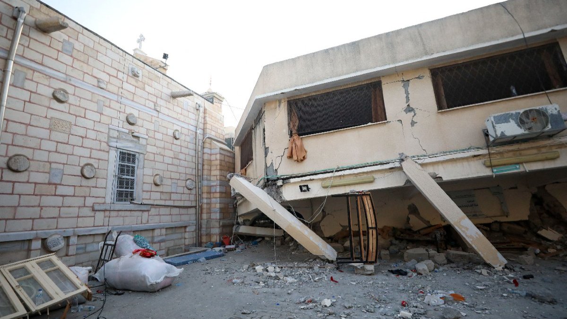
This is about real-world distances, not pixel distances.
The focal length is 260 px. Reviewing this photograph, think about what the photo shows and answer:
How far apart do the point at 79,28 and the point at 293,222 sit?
740 centimetres

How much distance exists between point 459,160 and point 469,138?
66cm

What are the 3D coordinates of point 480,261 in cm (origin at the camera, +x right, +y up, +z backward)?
(381, -197, -505)

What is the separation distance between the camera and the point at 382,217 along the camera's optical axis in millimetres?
7629

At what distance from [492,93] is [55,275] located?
8751 millimetres

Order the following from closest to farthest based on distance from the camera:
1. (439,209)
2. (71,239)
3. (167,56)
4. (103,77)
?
(439,209), (71,239), (103,77), (167,56)

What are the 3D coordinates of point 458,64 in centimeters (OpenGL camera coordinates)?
(402, 217, -601)

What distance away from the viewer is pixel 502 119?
4930 millimetres

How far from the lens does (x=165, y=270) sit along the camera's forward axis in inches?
190

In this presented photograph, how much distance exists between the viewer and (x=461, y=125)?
5.72m

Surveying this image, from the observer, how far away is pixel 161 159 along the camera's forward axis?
28.0 ft

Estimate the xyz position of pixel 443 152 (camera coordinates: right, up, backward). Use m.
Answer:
(3.44, 0.14, -5.61)

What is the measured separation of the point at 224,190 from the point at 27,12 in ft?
23.5

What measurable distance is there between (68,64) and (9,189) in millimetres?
3178

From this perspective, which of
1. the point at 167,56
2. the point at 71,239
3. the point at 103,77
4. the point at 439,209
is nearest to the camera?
the point at 439,209

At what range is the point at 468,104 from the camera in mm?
5840

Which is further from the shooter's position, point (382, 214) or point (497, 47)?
point (382, 214)

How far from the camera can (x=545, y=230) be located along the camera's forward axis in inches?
241

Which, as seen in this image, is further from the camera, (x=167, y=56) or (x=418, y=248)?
(x=167, y=56)

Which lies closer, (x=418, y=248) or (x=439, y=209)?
(x=439, y=209)

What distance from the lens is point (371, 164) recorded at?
19.3ft

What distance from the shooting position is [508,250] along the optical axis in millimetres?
6199

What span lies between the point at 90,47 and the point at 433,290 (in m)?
9.47
